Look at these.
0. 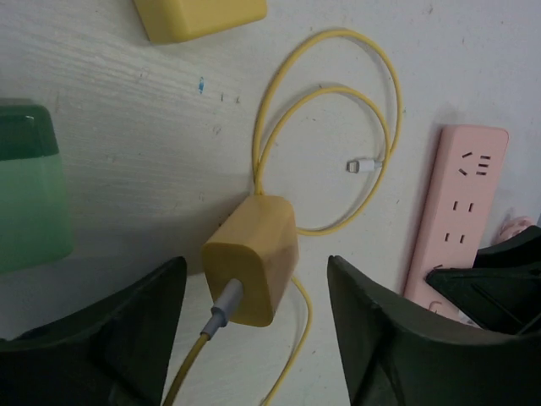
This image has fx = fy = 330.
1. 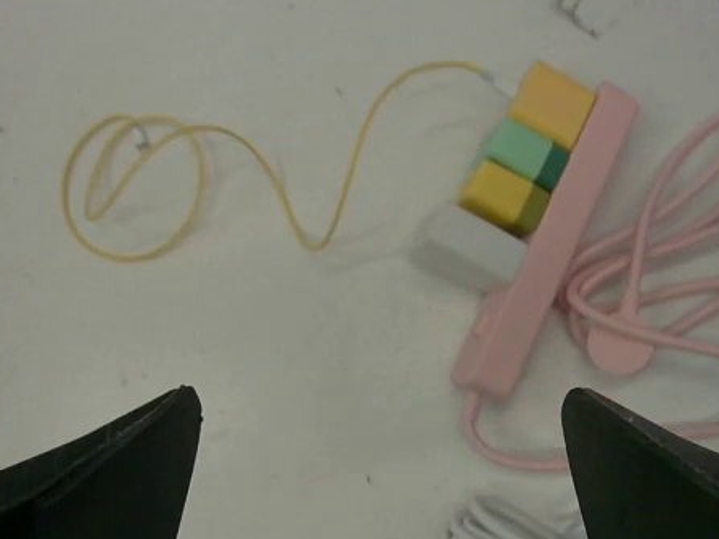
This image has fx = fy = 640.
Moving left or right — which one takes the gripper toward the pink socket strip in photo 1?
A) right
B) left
A
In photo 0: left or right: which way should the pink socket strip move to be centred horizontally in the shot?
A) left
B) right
A
